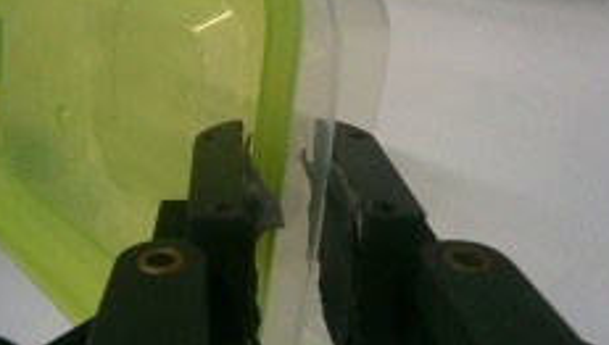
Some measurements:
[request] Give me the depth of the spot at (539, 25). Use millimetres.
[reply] 183 millimetres
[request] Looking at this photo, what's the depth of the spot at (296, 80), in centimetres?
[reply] 8.4 centimetres
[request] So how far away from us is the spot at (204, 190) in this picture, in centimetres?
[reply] 7.9 centimetres
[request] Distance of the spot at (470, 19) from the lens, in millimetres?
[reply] 194 millimetres
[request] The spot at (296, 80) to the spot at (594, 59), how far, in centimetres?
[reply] 12.3 centimetres
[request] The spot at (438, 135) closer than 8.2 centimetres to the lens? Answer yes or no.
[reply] no
